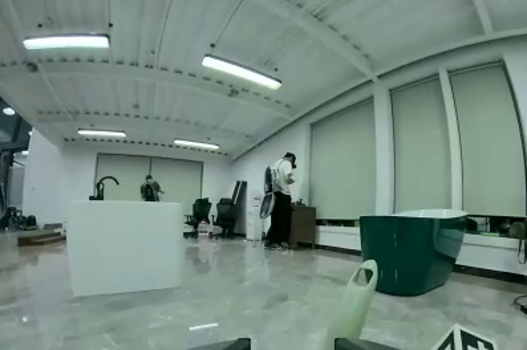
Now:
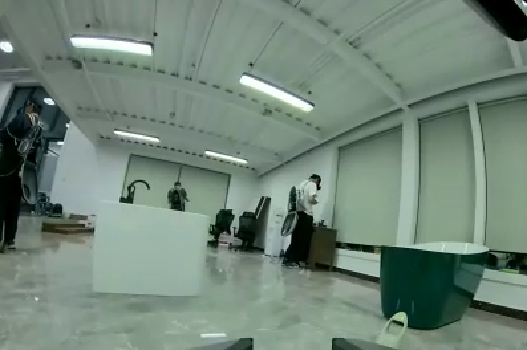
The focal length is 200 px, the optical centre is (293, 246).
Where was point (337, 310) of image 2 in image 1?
[322, 286]
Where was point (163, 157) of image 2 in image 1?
[132, 151]
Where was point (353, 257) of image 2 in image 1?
[335, 233]
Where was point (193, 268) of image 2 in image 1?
[172, 259]
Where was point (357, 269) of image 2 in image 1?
[339, 244]
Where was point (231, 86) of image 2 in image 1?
[194, 70]
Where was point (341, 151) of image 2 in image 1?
[314, 128]
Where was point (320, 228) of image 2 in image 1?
[299, 207]
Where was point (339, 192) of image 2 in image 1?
[314, 169]
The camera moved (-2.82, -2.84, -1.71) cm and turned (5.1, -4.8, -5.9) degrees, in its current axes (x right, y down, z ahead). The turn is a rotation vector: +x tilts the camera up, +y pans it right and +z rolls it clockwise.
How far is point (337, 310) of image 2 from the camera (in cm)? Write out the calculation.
Same point in image 1: (322, 286)
Lens distortion: small
Corrected for the turn = (322, 286) rotated by (-5.1, 4.8, 5.9) degrees = (335, 309)
Parallax in x = 335 − 337 = -2 px, too small to triangulate
Depth ≈ 138.2 cm
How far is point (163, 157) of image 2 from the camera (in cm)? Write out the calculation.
Same point in image 1: (132, 151)
Lens distortion: too large to triangulate
Depth ≈ 483.8 cm
